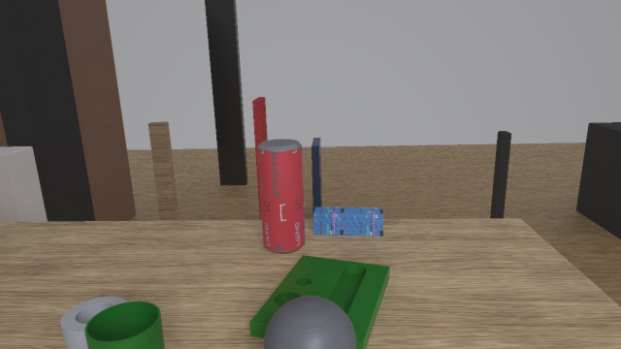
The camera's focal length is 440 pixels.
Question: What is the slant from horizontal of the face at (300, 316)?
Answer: 23°.

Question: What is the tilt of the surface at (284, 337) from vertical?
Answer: 38°.

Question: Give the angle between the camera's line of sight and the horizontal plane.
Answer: 15°.

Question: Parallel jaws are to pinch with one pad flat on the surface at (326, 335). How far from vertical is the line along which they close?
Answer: 49°.

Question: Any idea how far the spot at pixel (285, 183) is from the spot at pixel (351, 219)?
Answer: 12 cm.

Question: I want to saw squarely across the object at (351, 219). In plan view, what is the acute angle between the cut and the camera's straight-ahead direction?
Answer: 8°.

